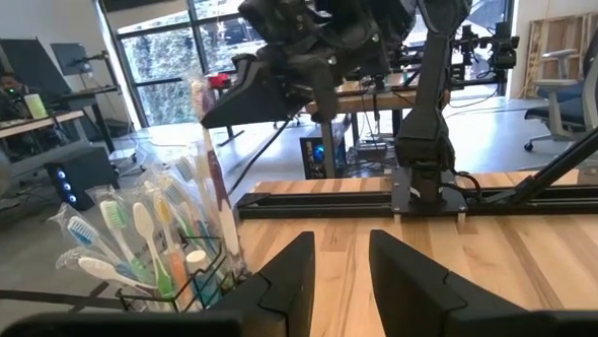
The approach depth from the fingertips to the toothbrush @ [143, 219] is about 178 millimetres.
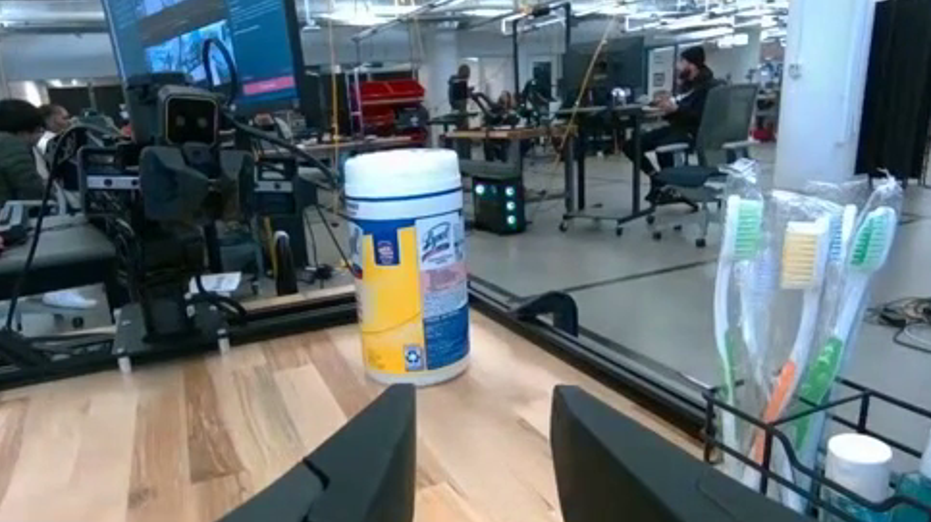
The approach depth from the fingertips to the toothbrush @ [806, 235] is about 160 millimetres.
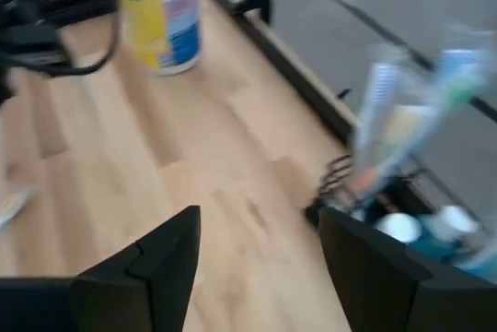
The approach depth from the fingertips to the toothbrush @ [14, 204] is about 214 millimetres.
